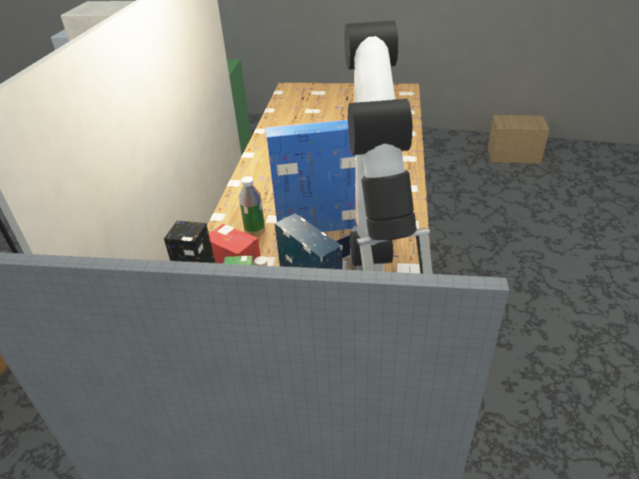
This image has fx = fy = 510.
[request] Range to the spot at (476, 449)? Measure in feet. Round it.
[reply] Around 6 feet.
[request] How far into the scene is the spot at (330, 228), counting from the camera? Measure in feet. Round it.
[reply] Roughly 5 feet from the viewpoint.
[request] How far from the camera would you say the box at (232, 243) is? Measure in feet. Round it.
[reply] About 4 feet.
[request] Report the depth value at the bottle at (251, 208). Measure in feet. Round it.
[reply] About 5 feet.
